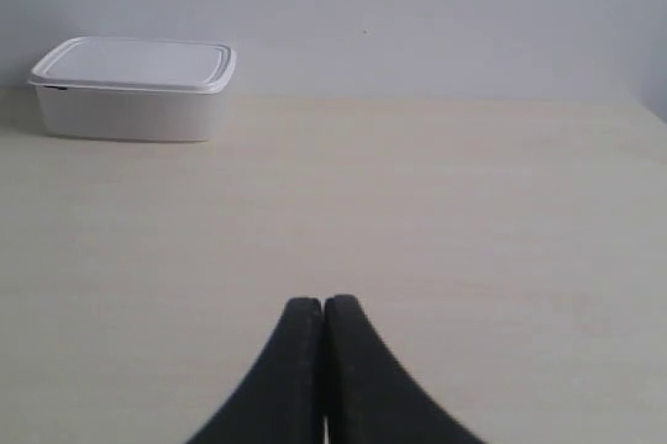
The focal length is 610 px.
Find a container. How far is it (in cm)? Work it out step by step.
Location: (105, 88)
Opposite edges: (30, 83), (226, 94)
Size in pixels = √((226 − 30)² + (94 − 83)²) = 196 px
Physical size ≈ 18.1 cm
Depth = focal length × physical size / size in pixels = 610 × 18.1 / 196 = 56.3 cm
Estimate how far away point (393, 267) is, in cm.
44.6
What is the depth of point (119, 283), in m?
0.421
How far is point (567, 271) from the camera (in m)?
0.447
